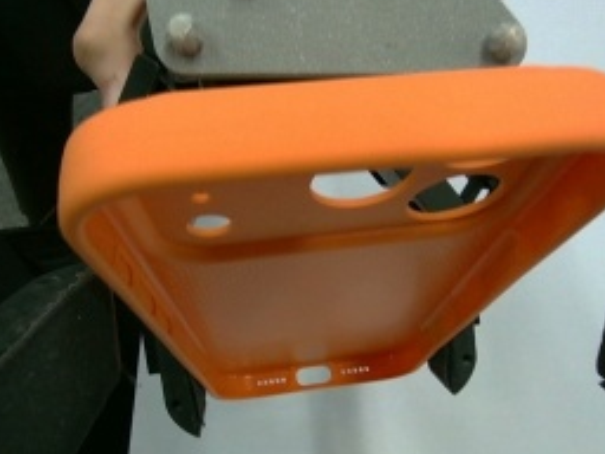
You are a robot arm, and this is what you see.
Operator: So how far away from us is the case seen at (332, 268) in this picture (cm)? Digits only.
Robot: 9.2
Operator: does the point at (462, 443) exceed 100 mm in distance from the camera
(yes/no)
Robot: Yes
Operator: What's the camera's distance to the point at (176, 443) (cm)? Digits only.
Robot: 22.5
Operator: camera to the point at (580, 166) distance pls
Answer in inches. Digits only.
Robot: 2.6
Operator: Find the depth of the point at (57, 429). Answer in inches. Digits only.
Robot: 3.3
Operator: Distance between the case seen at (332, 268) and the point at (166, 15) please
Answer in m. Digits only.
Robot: 0.049
